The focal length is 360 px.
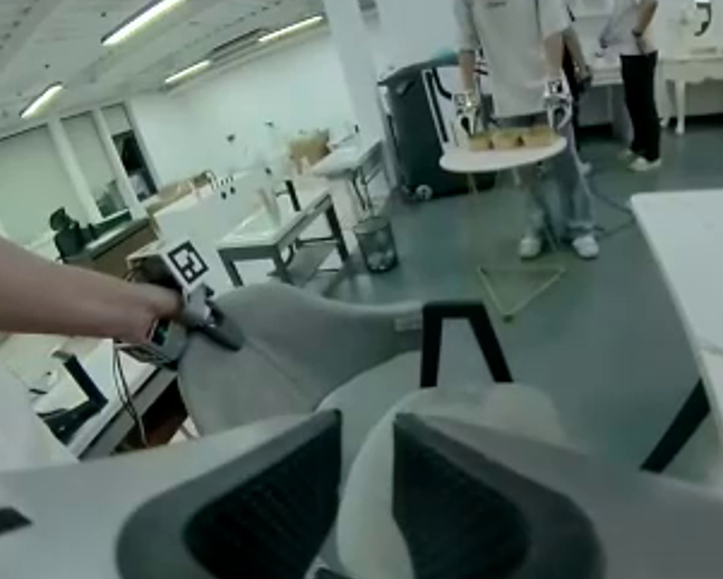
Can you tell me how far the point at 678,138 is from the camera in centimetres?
251.3

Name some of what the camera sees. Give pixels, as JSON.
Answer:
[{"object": "chair", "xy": [320, 339]}]

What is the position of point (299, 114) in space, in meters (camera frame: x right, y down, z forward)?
(-0.926, -2.519, 4.819)

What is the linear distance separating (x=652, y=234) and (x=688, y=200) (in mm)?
148

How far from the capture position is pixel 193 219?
3.944 metres

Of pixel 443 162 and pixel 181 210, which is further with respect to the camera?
pixel 181 210

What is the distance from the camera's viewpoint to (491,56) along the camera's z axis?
1.345 meters

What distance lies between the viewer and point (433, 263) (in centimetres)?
200.9

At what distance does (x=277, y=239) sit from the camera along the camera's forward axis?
66.87 inches

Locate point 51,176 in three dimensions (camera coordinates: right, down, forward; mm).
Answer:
(-4531, -1485, 4199)

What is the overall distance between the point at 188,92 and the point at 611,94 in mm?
5538

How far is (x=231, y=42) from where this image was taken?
13.660 feet

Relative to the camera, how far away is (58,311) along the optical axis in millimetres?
360

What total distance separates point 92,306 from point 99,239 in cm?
354.5

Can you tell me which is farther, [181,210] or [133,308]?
[181,210]

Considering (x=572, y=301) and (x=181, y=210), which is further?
(x=181, y=210)

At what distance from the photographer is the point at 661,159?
2.269 meters

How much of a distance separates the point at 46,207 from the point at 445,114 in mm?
5469
